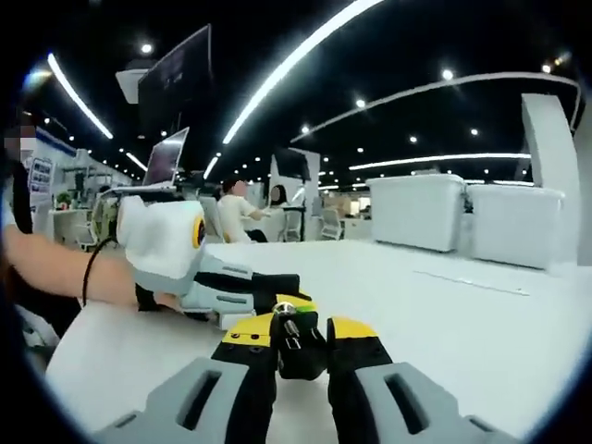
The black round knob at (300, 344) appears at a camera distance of 0.09 meters.
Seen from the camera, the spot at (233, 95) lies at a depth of 2.59 meters.
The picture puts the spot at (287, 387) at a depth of 0.10 meters.
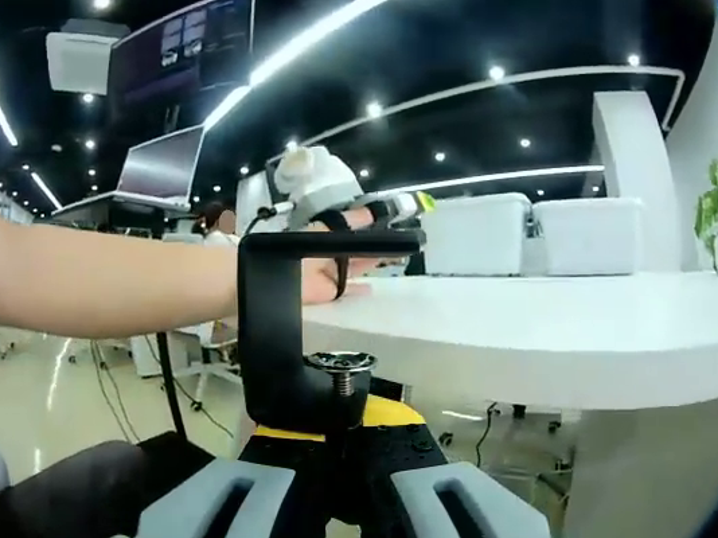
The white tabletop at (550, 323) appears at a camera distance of 0.14 meters.
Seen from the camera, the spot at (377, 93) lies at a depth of 2.97 meters.
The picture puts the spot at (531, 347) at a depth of 0.10 meters.
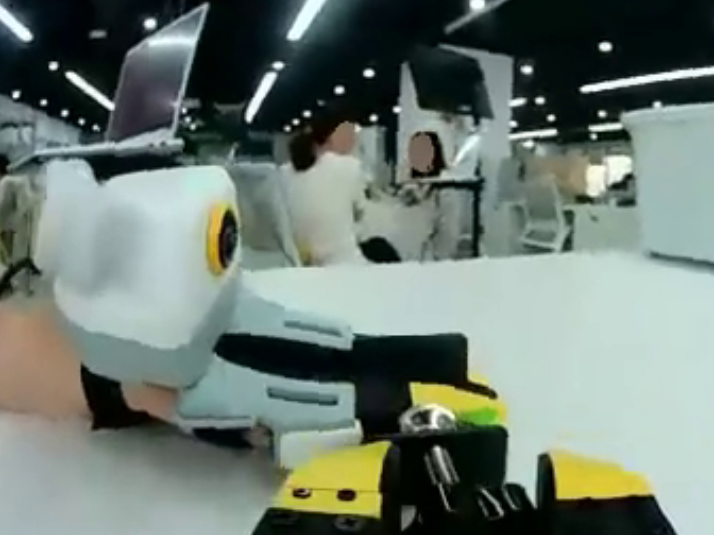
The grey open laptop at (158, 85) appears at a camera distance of 0.71 meters.
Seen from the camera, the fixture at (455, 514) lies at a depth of 0.09 meters.
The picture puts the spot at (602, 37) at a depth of 3.81 meters.
